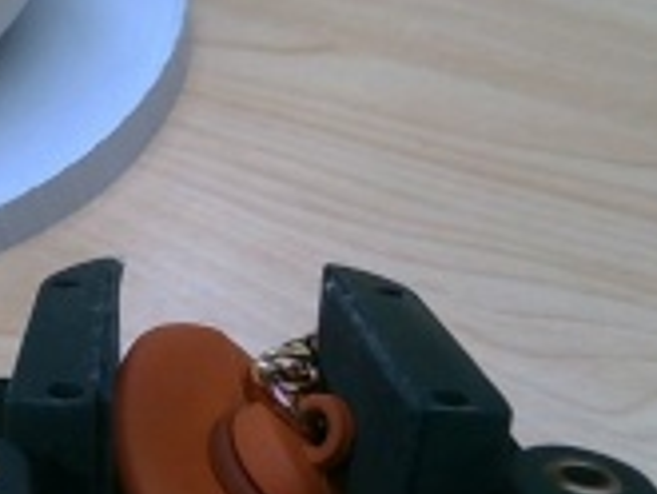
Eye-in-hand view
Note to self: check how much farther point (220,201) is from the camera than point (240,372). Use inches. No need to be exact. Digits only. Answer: 5
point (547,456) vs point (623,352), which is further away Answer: point (623,352)
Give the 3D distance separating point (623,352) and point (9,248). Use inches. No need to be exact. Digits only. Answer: 6
